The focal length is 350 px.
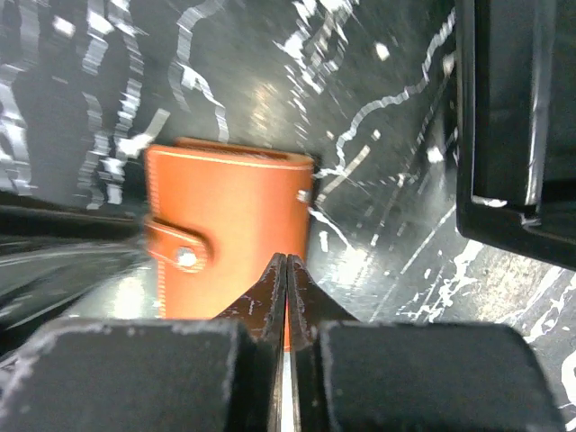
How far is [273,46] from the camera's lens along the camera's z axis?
0.505 feet

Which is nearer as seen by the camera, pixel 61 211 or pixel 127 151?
pixel 61 211

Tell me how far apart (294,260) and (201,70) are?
10.1 centimetres

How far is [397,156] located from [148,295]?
0.167 m

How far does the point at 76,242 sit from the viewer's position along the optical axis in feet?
0.502

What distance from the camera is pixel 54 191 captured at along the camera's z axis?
209 millimetres

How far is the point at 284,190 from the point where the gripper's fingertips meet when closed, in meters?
0.035

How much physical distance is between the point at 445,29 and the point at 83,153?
19.0 cm

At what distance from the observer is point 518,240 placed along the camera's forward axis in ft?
0.359

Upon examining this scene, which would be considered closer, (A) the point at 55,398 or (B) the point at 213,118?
(A) the point at 55,398

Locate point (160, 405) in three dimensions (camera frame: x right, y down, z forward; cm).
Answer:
(-1.1, 1.6, 3.0)

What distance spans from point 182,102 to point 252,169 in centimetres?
5.3

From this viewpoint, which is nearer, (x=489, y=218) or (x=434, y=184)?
(x=489, y=218)

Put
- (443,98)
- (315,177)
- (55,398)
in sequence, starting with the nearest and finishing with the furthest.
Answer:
1. (55,398)
2. (443,98)
3. (315,177)

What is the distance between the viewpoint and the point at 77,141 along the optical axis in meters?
0.194

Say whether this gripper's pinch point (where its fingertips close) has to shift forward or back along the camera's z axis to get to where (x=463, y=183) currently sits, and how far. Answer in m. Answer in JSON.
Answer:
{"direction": "back", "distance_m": 0.025}

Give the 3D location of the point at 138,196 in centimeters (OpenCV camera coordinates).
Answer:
(-8.6, -1.3, 19.6)

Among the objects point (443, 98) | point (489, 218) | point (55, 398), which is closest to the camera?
point (55, 398)

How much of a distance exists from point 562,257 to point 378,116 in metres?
0.087

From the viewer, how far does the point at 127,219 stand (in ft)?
0.577

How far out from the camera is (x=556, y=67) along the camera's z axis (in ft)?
0.431

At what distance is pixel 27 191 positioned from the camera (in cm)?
21.4

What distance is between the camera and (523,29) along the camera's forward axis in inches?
3.79

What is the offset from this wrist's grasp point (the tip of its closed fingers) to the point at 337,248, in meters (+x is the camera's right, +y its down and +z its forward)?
(0.025, -0.005, 0.028)

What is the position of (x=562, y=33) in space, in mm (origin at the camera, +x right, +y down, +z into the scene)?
(99, -68, 128)

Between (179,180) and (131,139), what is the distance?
1.65 inches

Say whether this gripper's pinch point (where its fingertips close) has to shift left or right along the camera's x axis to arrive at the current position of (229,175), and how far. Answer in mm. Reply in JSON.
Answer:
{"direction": "left", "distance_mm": 27}
